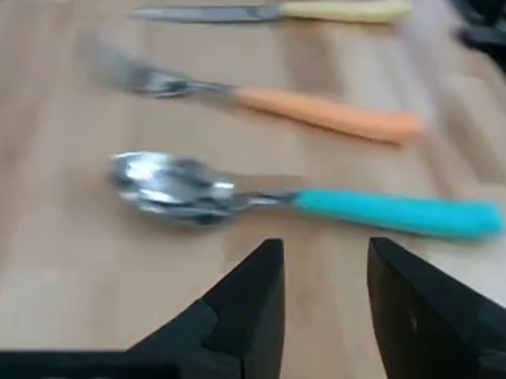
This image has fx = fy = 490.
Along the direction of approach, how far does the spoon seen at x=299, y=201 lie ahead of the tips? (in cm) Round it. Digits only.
12
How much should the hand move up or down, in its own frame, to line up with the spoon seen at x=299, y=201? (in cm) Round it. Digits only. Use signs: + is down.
4
